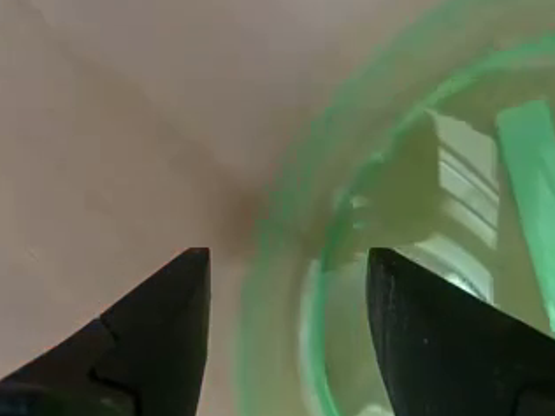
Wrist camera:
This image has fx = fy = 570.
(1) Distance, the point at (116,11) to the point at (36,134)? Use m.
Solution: Roughly 0.028 m
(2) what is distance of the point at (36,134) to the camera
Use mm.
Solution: Roughly 105 mm
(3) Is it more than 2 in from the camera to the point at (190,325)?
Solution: Yes
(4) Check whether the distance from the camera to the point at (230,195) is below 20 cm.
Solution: Yes
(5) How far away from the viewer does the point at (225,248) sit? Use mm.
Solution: Roughly 118 mm
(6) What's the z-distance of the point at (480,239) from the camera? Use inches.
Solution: Roughly 5.0 in
